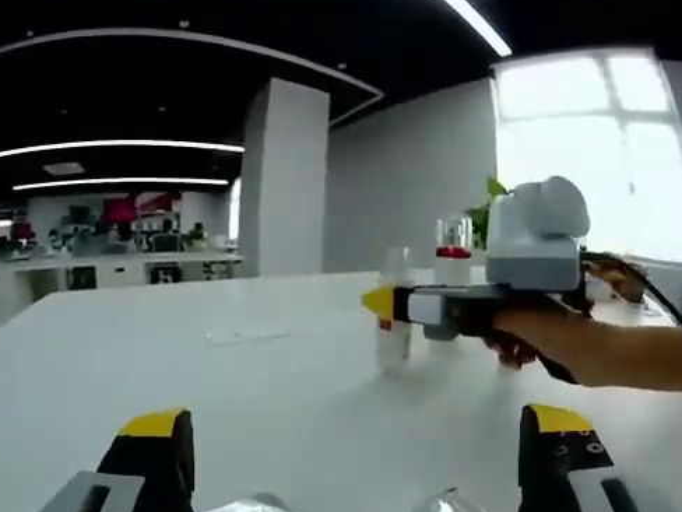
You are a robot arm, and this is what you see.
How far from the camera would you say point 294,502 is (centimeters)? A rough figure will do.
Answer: 11
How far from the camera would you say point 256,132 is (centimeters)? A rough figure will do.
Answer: 275
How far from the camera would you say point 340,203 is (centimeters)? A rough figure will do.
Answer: 385
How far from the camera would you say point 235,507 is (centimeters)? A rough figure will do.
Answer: 10
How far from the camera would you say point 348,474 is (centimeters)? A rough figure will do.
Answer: 14
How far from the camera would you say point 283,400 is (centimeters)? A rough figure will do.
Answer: 23
